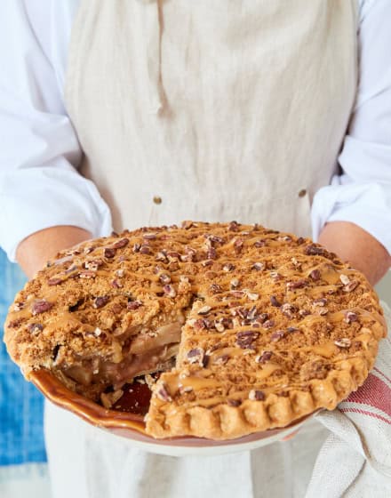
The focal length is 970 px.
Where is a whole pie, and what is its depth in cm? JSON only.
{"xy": [203, 325], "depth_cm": 65.3}
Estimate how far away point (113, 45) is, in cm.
81.6
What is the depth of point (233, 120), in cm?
83.5
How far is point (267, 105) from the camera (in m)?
0.830
